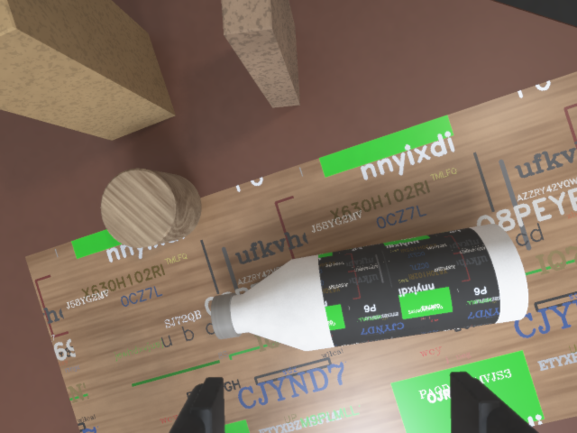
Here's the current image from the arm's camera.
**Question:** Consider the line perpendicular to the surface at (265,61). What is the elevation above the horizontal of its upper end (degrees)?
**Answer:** 0°

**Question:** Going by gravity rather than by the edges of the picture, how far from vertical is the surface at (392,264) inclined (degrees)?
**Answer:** 49°

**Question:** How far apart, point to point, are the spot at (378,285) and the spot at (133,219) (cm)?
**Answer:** 16.2 centimeters

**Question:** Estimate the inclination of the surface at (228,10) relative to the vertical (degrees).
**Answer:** 89°

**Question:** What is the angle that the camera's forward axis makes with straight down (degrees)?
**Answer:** 7°

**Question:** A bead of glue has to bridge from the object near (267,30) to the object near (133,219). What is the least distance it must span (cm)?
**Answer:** 8.5 centimeters

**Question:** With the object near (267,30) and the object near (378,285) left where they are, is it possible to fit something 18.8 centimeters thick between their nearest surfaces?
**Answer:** no

